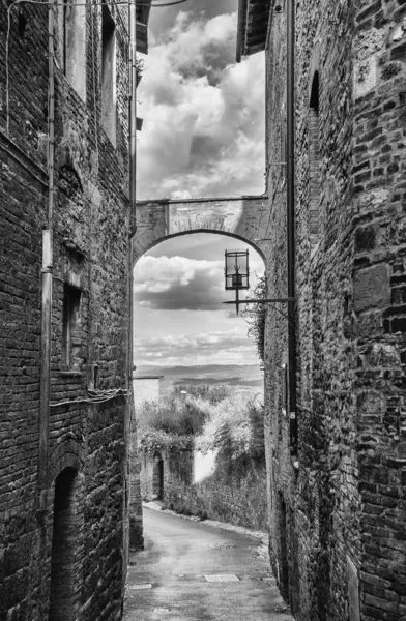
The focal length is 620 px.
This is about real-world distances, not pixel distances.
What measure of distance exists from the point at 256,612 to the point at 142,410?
21.5 metres

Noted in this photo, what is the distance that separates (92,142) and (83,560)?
16.7 feet

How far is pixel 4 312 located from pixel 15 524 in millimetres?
1853

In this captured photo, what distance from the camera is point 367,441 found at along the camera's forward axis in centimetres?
424

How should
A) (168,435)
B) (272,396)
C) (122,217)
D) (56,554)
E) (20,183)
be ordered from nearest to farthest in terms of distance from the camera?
(20,183) → (56,554) → (122,217) → (272,396) → (168,435)

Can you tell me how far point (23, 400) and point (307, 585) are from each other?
14.6 feet

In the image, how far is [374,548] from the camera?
4109mm

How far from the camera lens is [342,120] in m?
5.09

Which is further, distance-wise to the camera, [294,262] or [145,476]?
[145,476]

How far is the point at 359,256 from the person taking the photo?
4.37 m

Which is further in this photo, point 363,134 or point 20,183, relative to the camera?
point 20,183

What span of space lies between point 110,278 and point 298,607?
5.35 m

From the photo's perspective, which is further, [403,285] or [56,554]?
[56,554]

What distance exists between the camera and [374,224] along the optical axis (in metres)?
4.26

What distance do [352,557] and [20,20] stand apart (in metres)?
5.38

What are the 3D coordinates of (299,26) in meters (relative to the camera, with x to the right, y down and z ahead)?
(1.29, -3.78, 8.24)

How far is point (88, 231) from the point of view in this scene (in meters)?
7.72

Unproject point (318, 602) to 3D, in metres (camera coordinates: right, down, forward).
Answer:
(1.27, 3.21, 6.79)

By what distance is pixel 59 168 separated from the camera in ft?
21.9

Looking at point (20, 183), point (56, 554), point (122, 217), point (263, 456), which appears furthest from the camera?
point (263, 456)

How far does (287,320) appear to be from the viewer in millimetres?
9438

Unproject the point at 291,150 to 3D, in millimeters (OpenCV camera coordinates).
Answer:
(1250, -2259, 8742)

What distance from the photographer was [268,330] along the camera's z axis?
13789mm
